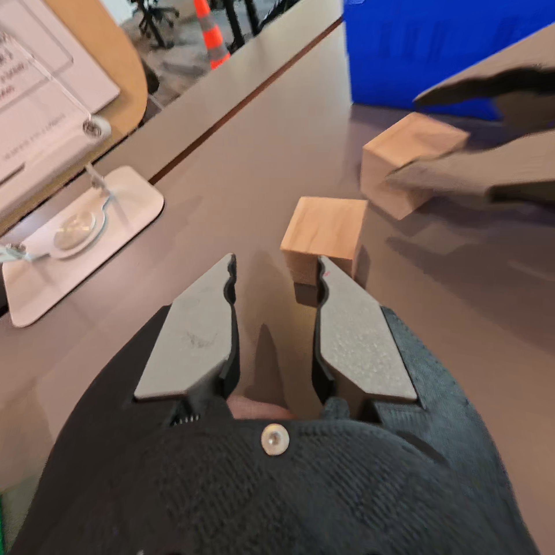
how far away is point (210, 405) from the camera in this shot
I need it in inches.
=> 2.3 inches
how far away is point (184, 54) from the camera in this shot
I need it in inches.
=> 112.3 inches
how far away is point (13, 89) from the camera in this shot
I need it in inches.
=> 6.6 inches
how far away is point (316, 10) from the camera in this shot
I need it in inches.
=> 18.3 inches
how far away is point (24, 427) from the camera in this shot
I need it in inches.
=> 8.3 inches
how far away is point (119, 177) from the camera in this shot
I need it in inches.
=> 14.3 inches
